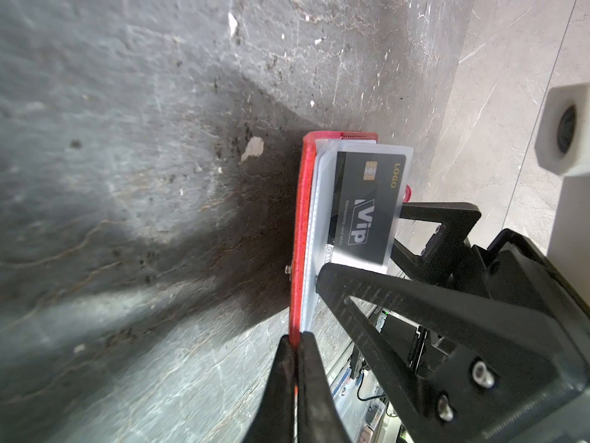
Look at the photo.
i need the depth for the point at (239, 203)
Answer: roughly 101 millimeters
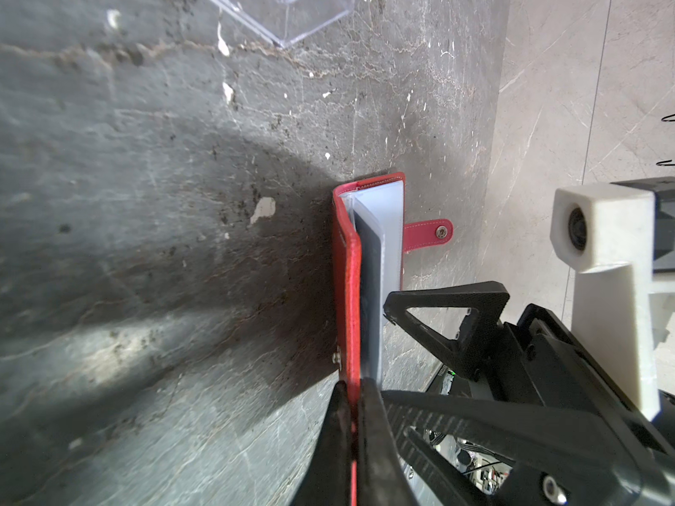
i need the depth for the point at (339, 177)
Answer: roughly 149 millimeters
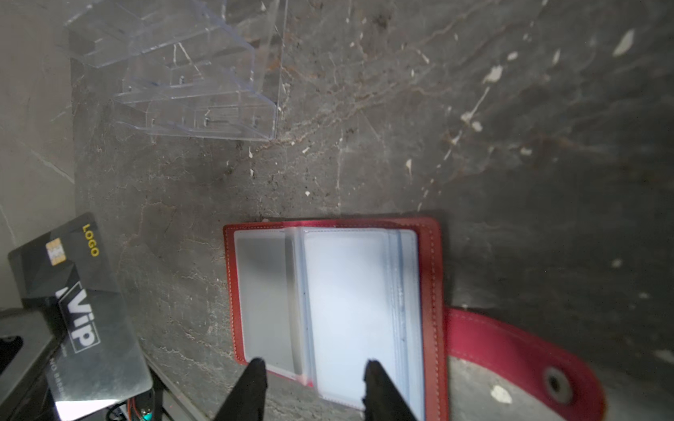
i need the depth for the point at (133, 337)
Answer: roughly 122 millimeters
